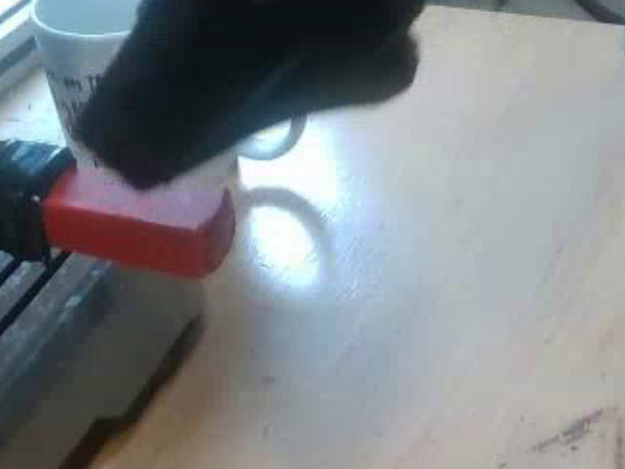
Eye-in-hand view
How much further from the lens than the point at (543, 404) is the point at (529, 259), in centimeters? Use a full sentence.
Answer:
Depth-wise, the point at (529, 259) exceeds the point at (543, 404) by 6.7 cm.
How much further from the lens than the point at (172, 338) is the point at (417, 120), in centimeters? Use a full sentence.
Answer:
Depth-wise, the point at (417, 120) exceeds the point at (172, 338) by 13.9 cm.
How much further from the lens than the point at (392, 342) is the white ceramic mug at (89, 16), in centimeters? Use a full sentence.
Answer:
Depth-wise, the white ceramic mug at (89, 16) exceeds the point at (392, 342) by 9.6 cm.
